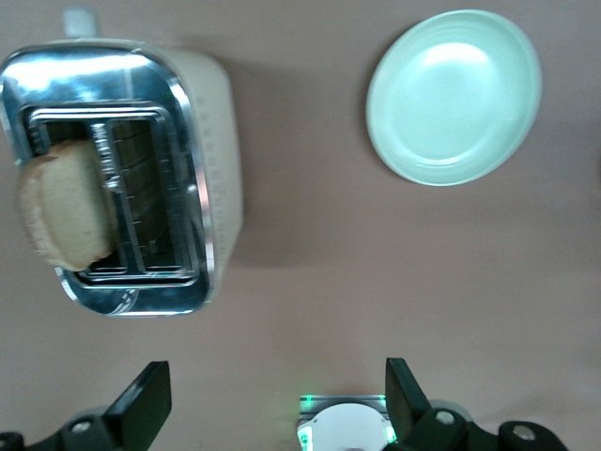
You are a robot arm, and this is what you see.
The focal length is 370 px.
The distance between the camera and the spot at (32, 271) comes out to fifty-five centimetres.
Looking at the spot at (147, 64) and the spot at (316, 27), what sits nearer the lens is the spot at (147, 64).
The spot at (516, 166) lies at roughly forty-nine centimetres from the camera.
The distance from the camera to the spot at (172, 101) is twenty-eight centimetres.
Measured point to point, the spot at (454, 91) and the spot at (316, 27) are eighteen centimetres apart.
